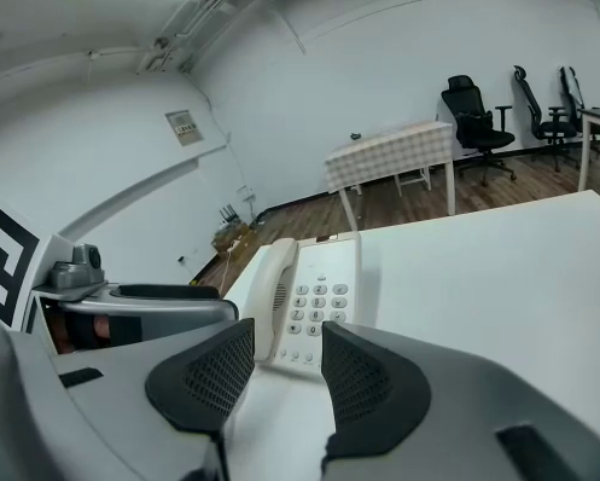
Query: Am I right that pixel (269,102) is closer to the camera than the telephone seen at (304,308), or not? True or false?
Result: False
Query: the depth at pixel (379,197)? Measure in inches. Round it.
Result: 82 in
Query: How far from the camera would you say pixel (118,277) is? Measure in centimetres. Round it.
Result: 140 cm
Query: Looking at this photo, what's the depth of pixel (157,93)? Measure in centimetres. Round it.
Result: 168 cm
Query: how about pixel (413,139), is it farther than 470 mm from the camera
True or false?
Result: True
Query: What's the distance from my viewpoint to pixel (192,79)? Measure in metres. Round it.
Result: 2.15 m
